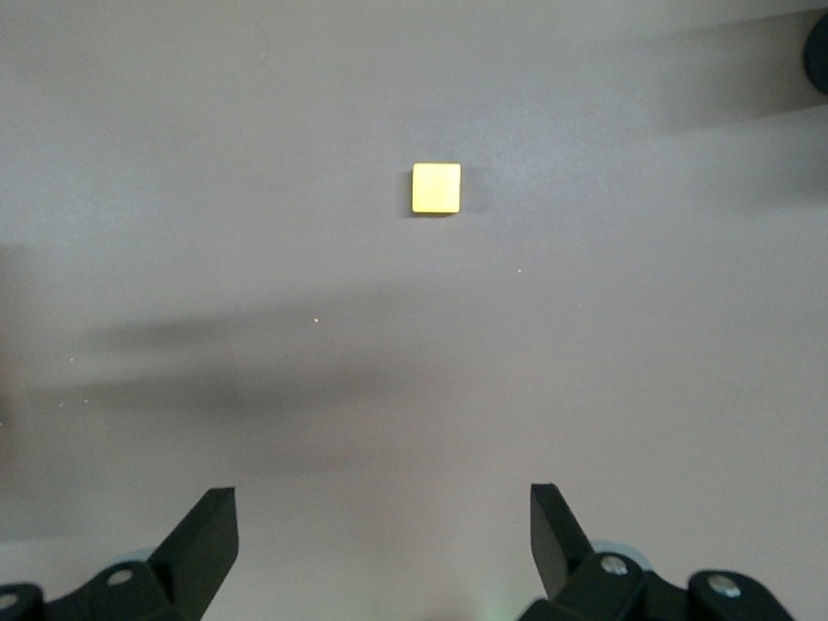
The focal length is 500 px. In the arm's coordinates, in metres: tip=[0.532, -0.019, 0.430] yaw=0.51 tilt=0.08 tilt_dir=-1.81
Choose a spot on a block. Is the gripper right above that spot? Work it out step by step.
Block: at (436, 188)
Going straight down, the gripper lands at: (423, 300)
Offset right in the picture ≈ 0.017 m
Offset up in the picture ≈ 0.126 m
Picture right, in the arm's axes = (cos(yaw), sin(yaw)) = (cos(0.51), sin(0.51)) = (0.873, 0.488)
Picture up, in the arm's axes = (-sin(yaw), cos(yaw)) = (-0.488, 0.873)
Move = offset right × picture right + offset up × picture up = 0.017 × (0.873, 0.488) + 0.126 × (-0.488, 0.873) = (-0.047, 0.118) m
Target = tip + move = (0.532, -0.019) + (-0.047, 0.118) = (0.485, 0.099) m
Distance to move = √((-0.047)² + 0.118²) = 0.127 m
Lined up (within 0.02 m)? 0.127 ≥ 0.02, so no
